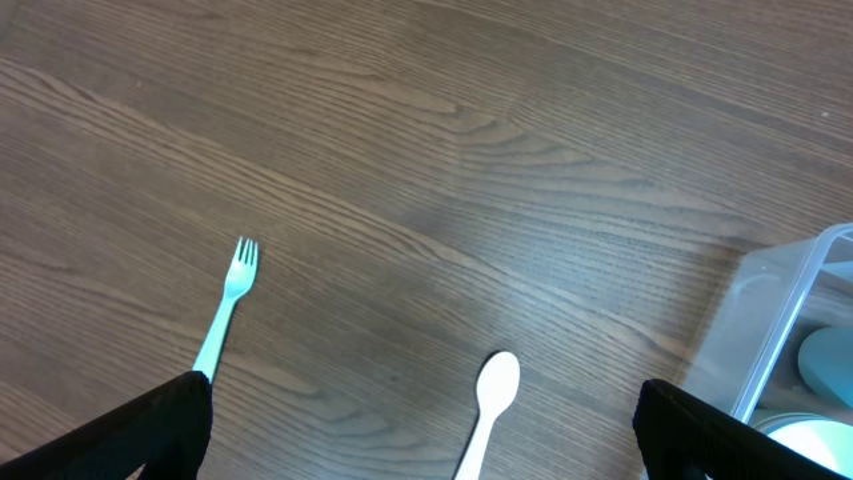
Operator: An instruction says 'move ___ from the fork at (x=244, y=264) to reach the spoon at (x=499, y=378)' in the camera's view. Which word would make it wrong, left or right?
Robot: Left.
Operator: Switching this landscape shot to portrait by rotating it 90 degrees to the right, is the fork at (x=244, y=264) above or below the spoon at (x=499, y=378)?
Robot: Above.
